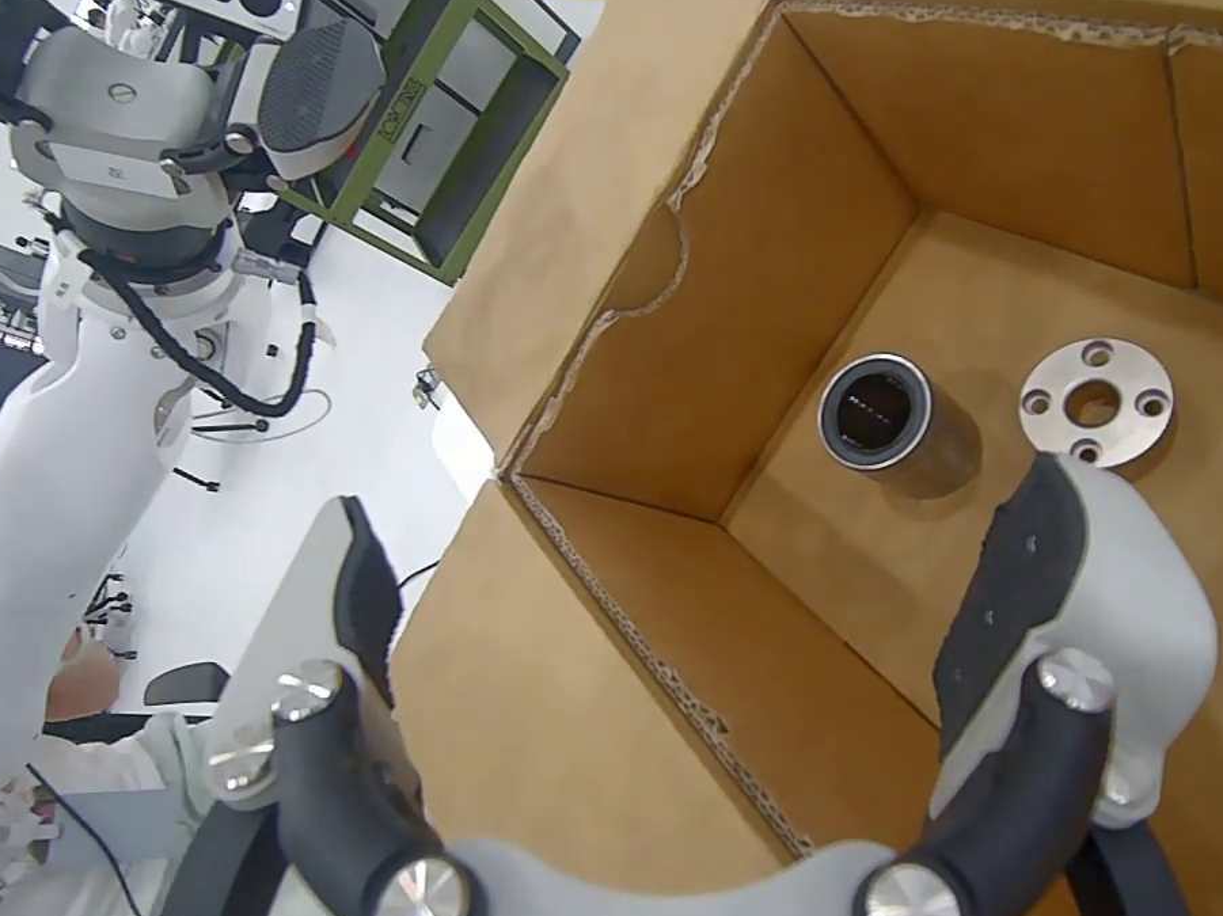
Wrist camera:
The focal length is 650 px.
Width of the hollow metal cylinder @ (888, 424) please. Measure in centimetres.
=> Roughly 4.8 cm
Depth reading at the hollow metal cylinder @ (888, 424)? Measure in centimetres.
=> Roughly 29.2 cm
